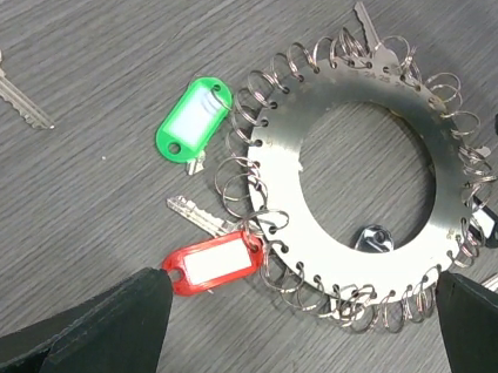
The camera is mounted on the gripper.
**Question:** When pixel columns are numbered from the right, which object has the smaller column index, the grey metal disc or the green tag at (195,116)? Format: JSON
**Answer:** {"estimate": "the grey metal disc"}

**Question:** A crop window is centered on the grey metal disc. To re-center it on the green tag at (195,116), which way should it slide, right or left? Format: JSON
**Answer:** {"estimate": "left"}

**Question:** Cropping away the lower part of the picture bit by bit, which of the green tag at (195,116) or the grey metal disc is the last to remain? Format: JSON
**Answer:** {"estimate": "the green tag"}

